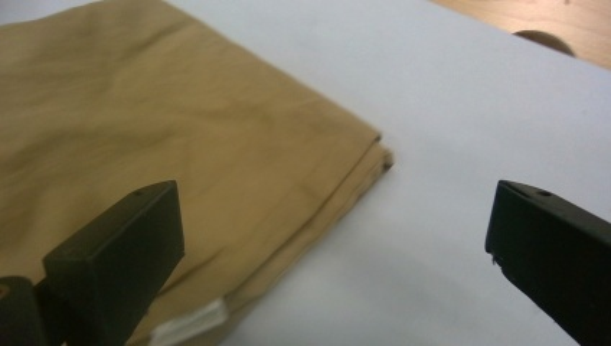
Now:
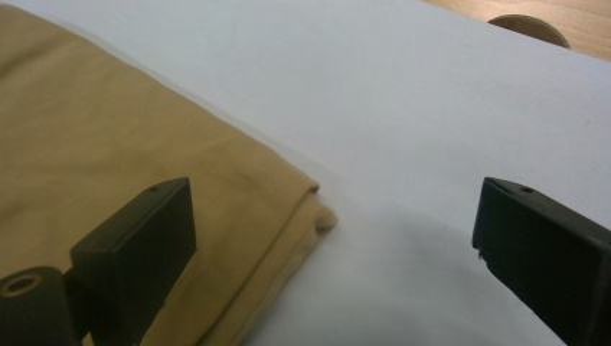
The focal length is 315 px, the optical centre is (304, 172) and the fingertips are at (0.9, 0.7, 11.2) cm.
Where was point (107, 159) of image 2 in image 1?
[225, 106]
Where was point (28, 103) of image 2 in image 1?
[166, 62]
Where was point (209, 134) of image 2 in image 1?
[302, 94]
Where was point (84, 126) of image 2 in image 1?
[206, 82]
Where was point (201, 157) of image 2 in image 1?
[296, 110]
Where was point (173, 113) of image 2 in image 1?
[273, 79]
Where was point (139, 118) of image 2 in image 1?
[246, 81]
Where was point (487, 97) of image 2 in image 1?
[508, 88]
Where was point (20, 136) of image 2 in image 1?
[162, 85]
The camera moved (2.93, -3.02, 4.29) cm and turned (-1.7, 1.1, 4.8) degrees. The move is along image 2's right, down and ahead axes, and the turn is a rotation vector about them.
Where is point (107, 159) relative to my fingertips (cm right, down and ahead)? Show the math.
In image 1: (225, 106)
Lens distortion: small
With the camera's turn undone = (225, 106) rotated by (1.7, -1.1, -4.8) degrees = (212, 103)
Shift in x = 212 - 107 = 105 px
Pixels from centre = 212 - 304 = -92 px
Depth = (focal length · move right - pixels from centre · move ahead) / shift = (315 · 2.93 - (-92) · 4.29) / 105 = (922.95 - (-394.68)) / 105 = 1317.63 / 105 = 12.5 cm
Right of the camera = (x - centre x) · depth / focal length = (107 - 304) · 12.5 / 315 = -7.8 cm
Down from the camera = (y - centre y) · depth / focal length = (159 - 172) · 12.5 / 315 = -0.5 cm
From the fingertips = (right, down, depth) - fingertips = (-7.8, -0.5, 12.5) - (0.9, 0.7, 11.2) = (-8.7, -1.2, 1.3) cm
Is that point where the fingertips would close? no
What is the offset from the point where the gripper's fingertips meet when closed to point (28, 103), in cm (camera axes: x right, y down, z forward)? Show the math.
In image 1: (166, 62)
Lens distortion: small
With the camera's turn undone = (166, 62) rotated by (1.7, -1.1, -4.8) degrees = (148, 63)
Shift in x = 148 - 28 = 120 px
Pixels from centre = 148 - 304 = -156 px
Depth = (focal length · move right - pixels from centre · move ahead) / shift = (315 · 2.93 - (-156) · 4.29) / 120 = (922.95 - (-669.24)) / 120 = 1592.19 / 120 = 13.3 cm
Right of the camera ≈ -11.8 cm
Down from the camera ≈ -3.0 cm
From the fingertips = (right, down, depth) - fingertips = (-11.8, -3.0, 13.3) - (0.9, 0.7, 11.2) = (-12.7, -3.7, 2.1) cm
Is that point where the fingertips would close? no
